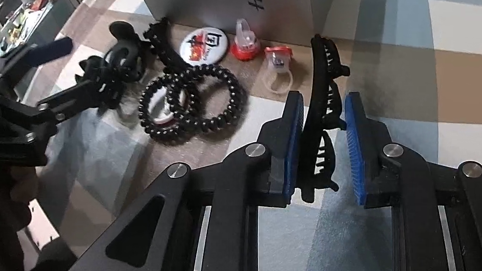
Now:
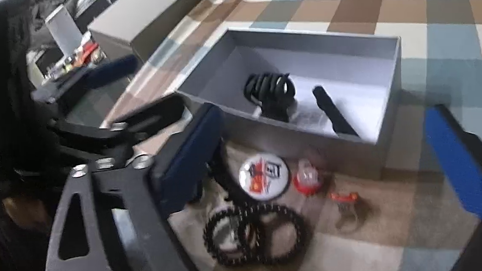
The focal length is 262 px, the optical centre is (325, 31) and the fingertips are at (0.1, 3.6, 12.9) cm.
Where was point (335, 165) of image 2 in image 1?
[272, 34]
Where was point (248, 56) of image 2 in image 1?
out of view
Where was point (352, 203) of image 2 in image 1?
[287, 59]
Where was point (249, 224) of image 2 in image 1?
[184, 89]
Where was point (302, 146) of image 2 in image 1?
[240, 4]
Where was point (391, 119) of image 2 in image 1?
out of view
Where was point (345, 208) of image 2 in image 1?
[280, 63]
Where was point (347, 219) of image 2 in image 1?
[282, 80]
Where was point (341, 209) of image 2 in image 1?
[276, 65]
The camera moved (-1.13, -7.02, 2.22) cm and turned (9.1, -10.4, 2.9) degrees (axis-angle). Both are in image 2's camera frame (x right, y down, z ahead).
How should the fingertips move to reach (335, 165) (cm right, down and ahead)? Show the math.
In image 1: (272, 34)
Lens distortion: too large to triangulate
Estimated depth ≈ 17.3 cm
Right of the camera ≈ 0.8 cm
Down from the camera ≈ 9.7 cm
From the fingertips = (right, down, depth) - fingertips = (0.8, 9.7, 17.3) - (0.1, 3.6, 12.9) = (0.7, 6.1, 4.4) cm
Between the fingers? no
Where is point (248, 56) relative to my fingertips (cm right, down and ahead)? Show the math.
In image 1: out of view, so can't triangulate
Estimated depth ≈ 28.7 cm
Right of the camera ≈ -8.7 cm
Down from the camera ≈ 2.7 cm
From the fingertips = (right, down, depth) - fingertips = (-8.7, 2.7, 28.7) - (0.1, 3.6, 12.9) = (-8.8, -0.9, 15.8) cm
Between the fingers? no
